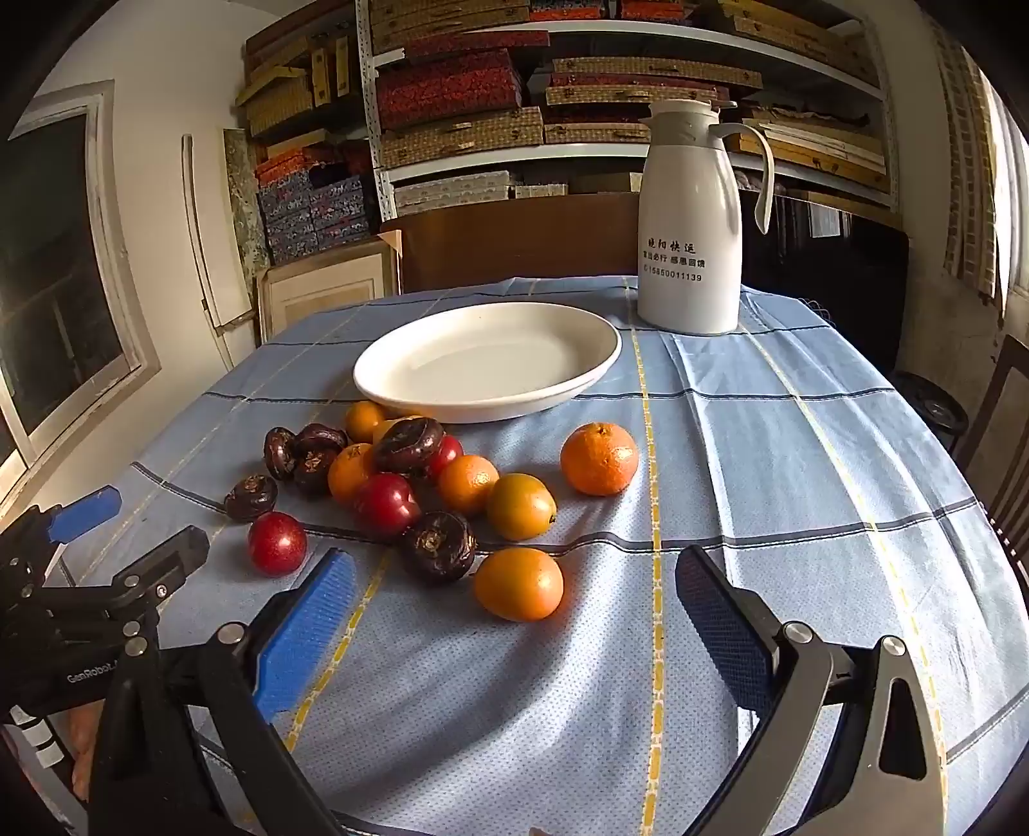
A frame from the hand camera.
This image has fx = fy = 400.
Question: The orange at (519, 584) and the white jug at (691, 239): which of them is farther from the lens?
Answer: white jug

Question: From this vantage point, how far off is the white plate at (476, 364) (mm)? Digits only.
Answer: 404

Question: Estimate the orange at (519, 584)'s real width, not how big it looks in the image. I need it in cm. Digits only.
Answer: 4.1

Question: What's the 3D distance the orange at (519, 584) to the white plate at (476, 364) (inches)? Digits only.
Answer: 11.0

